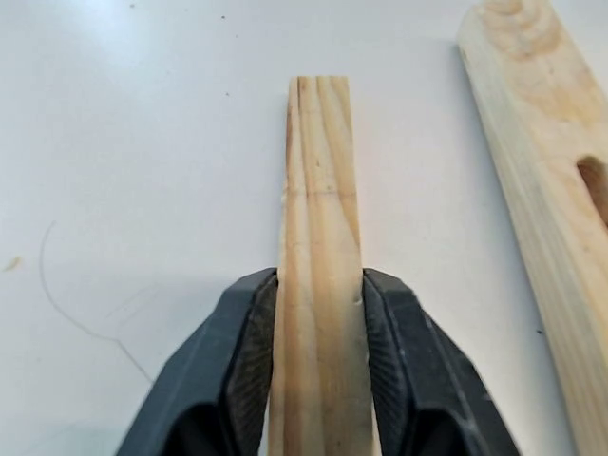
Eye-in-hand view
In three-dimensional space, how far apart are the surface at <552, 274> and the surface at <151, 311> in m? No need to be exact.
Answer: 0.14 meters
The surface at <552, 274> closer than 0.05 meters to the lens?
Answer: no
Which one is deeper in the image, the surface at <344, 426> or the surface at <471, 258>?
Answer: the surface at <471, 258>
